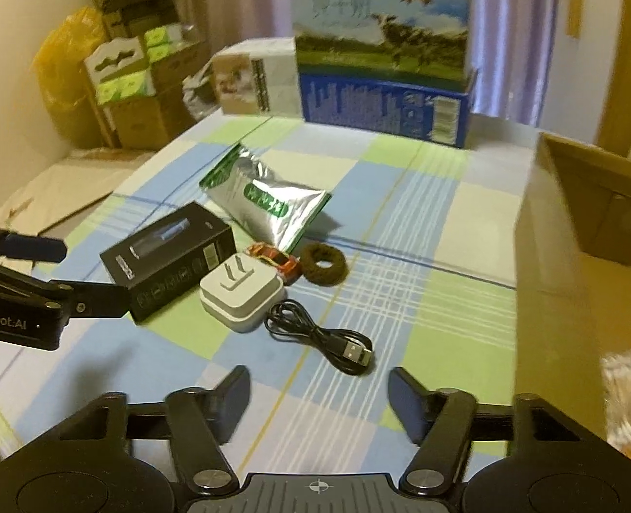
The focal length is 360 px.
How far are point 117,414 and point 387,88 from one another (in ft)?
1.800

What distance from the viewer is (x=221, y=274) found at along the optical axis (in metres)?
0.320

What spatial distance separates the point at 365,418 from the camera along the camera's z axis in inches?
9.39

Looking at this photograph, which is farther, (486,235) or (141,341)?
(486,235)

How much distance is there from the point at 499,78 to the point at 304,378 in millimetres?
1437

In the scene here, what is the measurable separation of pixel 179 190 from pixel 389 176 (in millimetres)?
293

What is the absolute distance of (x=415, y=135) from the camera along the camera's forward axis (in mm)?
539

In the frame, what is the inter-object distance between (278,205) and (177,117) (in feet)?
3.510

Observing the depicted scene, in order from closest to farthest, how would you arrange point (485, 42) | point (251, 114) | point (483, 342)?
point (483, 342)
point (251, 114)
point (485, 42)

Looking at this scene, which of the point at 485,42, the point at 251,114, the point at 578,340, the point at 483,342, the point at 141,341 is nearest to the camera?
the point at 578,340

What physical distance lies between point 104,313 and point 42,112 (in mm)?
1734

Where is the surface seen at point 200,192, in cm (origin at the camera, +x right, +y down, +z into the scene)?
(-15.8, -9.0, 48.1)

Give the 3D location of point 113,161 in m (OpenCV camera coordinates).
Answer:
(-0.796, -0.389, 1.250)

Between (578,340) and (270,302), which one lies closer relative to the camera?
(578,340)

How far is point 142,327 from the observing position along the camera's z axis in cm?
31.4

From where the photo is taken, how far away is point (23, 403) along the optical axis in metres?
0.247

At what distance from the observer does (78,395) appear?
10.17 inches

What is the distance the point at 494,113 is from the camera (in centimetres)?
130.0

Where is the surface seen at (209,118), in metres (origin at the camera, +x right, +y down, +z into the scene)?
(-0.213, -0.282, 0.679)

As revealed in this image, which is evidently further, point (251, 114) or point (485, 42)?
point (485, 42)

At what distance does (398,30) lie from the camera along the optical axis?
0.440 metres

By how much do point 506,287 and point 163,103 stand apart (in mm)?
1220

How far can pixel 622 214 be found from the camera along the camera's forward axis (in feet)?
0.936
